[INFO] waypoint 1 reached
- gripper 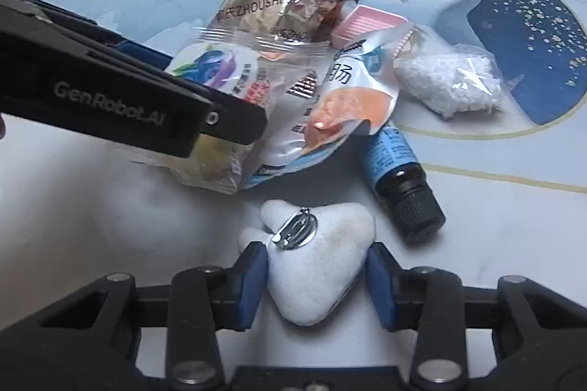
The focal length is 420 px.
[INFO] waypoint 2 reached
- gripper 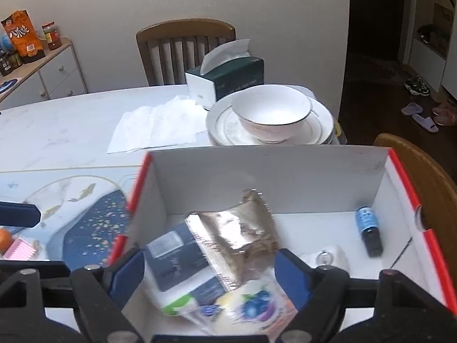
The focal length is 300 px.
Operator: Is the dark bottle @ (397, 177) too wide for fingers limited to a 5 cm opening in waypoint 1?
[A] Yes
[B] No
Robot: B
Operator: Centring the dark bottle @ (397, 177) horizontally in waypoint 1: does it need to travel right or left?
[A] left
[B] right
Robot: A
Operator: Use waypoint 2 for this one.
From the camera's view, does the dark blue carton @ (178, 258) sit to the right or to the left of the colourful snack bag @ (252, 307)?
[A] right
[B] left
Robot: B
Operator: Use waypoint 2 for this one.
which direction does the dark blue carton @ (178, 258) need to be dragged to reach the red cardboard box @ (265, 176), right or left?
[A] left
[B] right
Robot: B
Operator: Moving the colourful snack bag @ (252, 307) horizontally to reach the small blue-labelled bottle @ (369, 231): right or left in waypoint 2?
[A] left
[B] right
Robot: B
